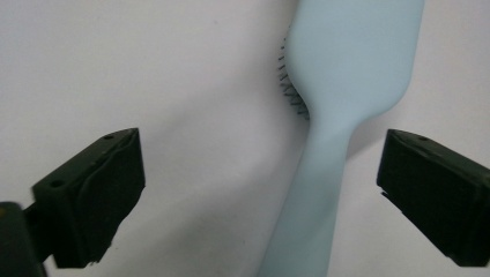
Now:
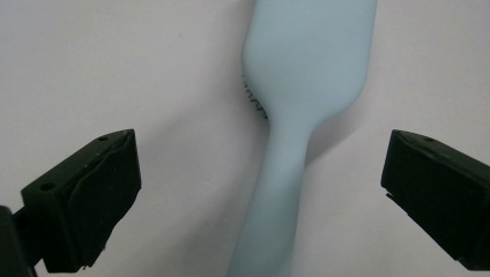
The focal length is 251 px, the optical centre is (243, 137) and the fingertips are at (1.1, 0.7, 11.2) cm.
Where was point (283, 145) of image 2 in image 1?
[325, 142]
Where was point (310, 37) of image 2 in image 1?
[358, 34]
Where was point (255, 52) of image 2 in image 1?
[301, 45]
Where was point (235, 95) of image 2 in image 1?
[268, 88]
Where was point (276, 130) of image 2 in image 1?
[319, 126]
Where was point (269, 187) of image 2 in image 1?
[308, 183]
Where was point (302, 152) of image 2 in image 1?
[343, 150]
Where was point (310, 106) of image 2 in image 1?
[355, 104]
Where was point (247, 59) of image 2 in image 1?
[291, 52]
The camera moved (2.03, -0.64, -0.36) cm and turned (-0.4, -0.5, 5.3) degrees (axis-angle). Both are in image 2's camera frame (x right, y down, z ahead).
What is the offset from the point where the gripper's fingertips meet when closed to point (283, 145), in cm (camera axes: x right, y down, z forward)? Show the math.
Same point in image 1: (325, 142)
Lens distortion: small
Corrected for the turn = (325, 142) rotated by (0.4, 0.5, -5.3) degrees = (327, 133)
Shift in x = 327 - 283 = 44 px
Pixels from centre = 327 - 243 = 84 px
Depth = (focal length * move right - pixels from centre * move ahead) / shift = (251 * 2.03 - 84 * (-0.36)) / 44 = (509.53 - (-30.24)) / 44 = 539.77 / 44 = 12.3 cm
Right of the camera = (x - centre x) * depth / focal length = (283 - 243) * 12.3 / 251 = 2.0 cm
Down from the camera = (y - centre y) * depth / focal length = (145 - 137) * 12.3 / 251 = 0.4 cm
Offset = (right, down, depth) - fingertips = (2.0, 0.4, 12.3) - (1.1, 0.7, 11.2) = (0.9, -0.3, 1.1) cm
Is that point where the fingertips would close? maybe
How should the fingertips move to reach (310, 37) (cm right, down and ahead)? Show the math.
Same point in image 1: (358, 34)
Lens distortion: small
Corrected for the turn = (358, 34) rotated by (0.4, 0.5, -5.3) degrees = (351, 21)
Shift in x = 351 - 310 = 41 px
Pixels from centre = 351 - 243 = 108 px
Depth = (focal length * move right - pixels from centre * move ahead) / shift = (251 * 2.03 - 108 * (-0.36)) / 41 = (509.53 - (-38.88)) / 41 = 548.41 / 41 = 13.4 cm
Right of the camera = (x - centre x) * depth / focal length = (310 - 243) * 13.4 / 251 = 3.6 cm
Down from the camera = (y - centre y) * depth / focal length = (37 - 137) * 13.4 / 251 = -5.3 cm
Offset = (right, down, depth) - fingertips = (3.6, -5.3, 13.4) - (1.1, 0.7, 11.2) = (2.5, -6.0, 2.2) cm
Is that point where the fingertips would close? no
